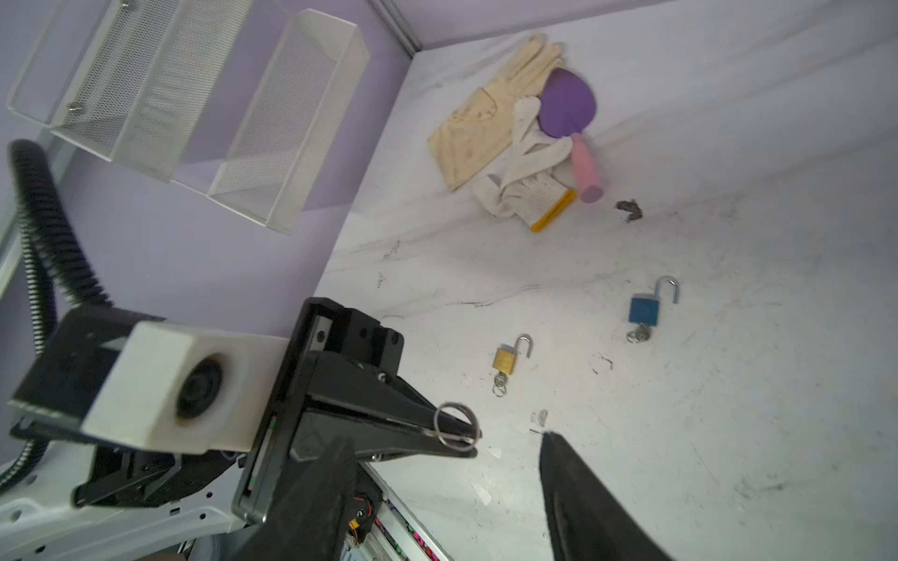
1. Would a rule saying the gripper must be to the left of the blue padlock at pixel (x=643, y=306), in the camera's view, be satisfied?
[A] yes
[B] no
A
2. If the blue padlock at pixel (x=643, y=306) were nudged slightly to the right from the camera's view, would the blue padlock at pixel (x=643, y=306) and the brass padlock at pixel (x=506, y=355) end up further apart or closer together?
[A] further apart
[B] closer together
A
